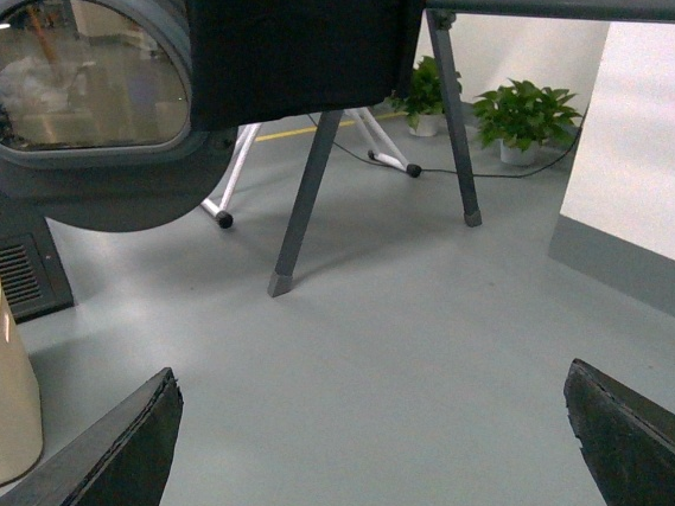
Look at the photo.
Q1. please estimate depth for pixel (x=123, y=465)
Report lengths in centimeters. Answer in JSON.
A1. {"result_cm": 7.5}

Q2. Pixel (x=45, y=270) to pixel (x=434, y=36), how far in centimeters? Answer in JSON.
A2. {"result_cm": 107.0}

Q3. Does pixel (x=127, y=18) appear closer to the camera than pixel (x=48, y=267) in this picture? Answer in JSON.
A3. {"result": true}

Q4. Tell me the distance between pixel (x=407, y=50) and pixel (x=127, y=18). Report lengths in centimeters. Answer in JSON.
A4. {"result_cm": 54.9}

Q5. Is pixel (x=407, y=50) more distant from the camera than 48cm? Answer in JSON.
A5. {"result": true}

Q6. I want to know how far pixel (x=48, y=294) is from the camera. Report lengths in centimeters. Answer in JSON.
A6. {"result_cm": 103.4}

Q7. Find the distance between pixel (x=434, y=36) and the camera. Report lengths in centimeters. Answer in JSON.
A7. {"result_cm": 113.6}

